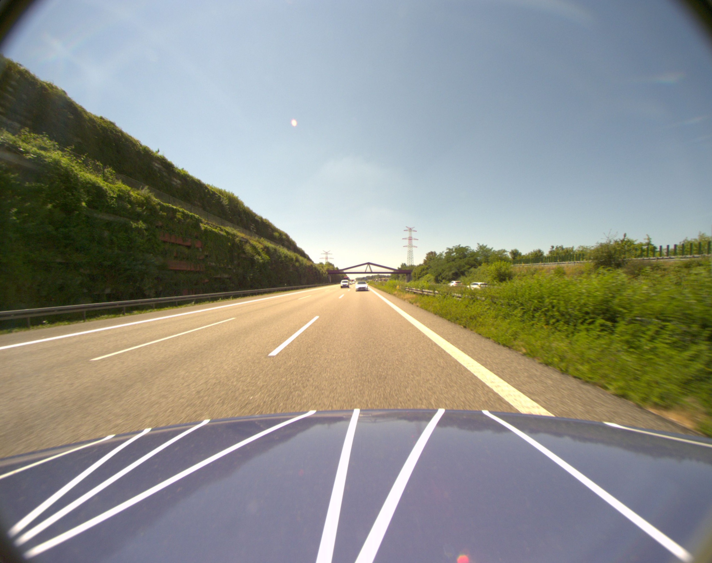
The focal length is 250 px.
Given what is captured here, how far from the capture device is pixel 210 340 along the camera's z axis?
24.6 feet

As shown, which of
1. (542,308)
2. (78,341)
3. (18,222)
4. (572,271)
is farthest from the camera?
(572,271)

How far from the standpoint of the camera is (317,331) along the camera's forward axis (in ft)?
27.3

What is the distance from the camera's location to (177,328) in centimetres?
979

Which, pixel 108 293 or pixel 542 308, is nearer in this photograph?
pixel 542 308

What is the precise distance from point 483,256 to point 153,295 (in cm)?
7345

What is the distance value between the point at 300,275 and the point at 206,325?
56.8 metres

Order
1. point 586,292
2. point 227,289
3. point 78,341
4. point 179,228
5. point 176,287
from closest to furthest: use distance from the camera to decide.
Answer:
1. point 586,292
2. point 78,341
3. point 176,287
4. point 179,228
5. point 227,289

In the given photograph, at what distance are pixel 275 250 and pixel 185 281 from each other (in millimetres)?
27267

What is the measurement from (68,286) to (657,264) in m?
46.8

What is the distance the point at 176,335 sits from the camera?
839cm

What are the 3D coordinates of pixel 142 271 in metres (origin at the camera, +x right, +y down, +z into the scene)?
(-15.62, -0.91, 18.18)

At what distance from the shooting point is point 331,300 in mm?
21365

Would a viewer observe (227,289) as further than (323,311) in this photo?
Yes

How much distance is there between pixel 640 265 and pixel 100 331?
4150cm

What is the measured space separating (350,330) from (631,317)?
646cm

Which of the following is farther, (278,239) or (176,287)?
(278,239)

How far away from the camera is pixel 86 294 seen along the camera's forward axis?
14.7 meters

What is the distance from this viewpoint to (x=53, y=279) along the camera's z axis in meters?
13.0

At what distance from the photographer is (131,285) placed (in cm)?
1746

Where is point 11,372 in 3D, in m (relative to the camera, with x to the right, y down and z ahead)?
(-7.12, 1.80, 5.15)

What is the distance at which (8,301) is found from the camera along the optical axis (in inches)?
444

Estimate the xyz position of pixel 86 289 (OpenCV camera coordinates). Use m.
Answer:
(-15.95, 0.30, 14.70)
